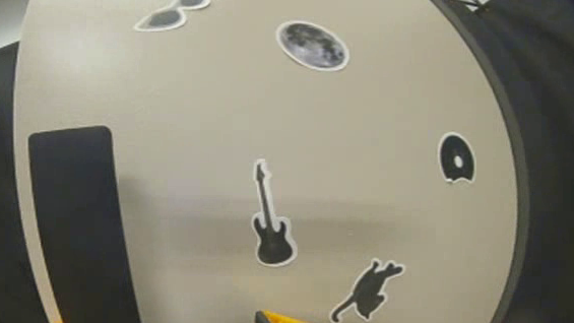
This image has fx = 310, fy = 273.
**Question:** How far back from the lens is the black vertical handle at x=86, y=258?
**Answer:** 0.091 m

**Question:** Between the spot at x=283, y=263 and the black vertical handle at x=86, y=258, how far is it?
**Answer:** 0.102 m

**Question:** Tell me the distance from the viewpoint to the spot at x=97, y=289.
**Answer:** 0.091 m

